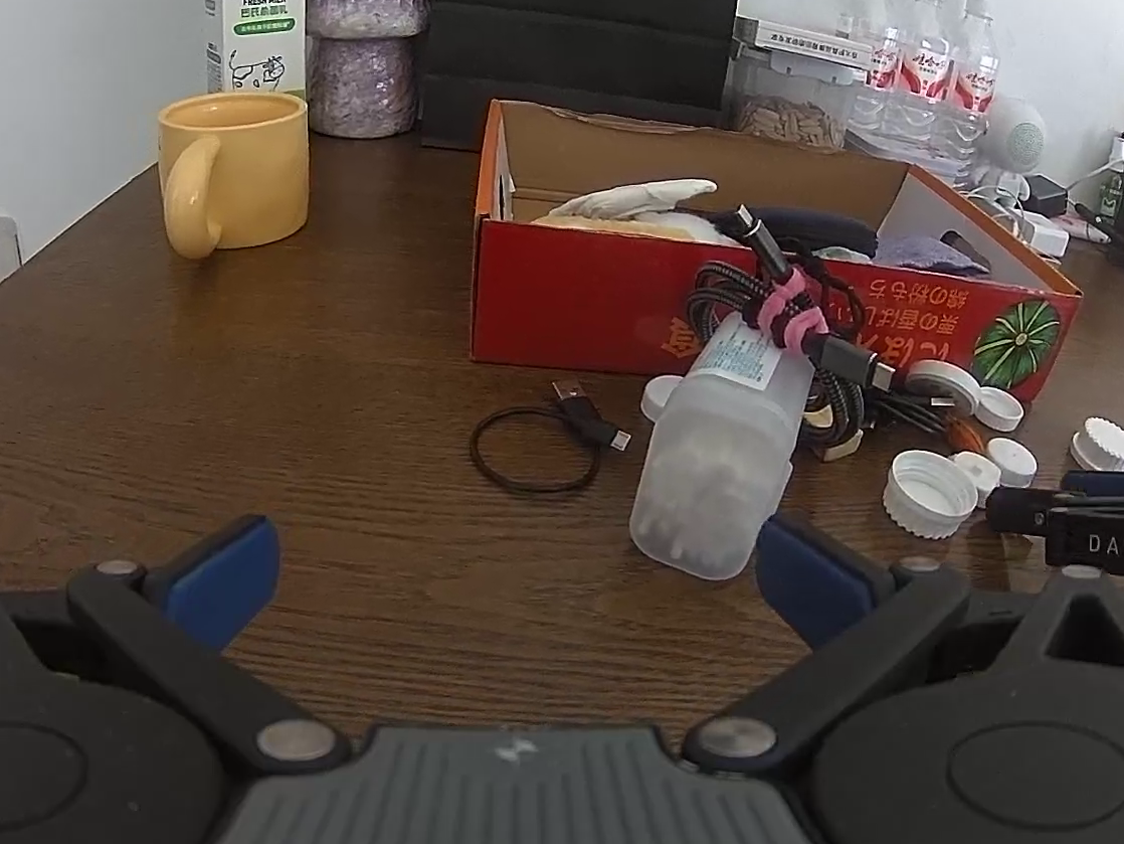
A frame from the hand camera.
The red cardboard box at pixel column 559, row 297 — depth?
327 millimetres
How long is it, the frosted plastic bottle at pixel column 715, row 474?
84 millimetres
At what distance from the camera does the yellow mug at pixel column 234, row 152 appear?
398 millimetres
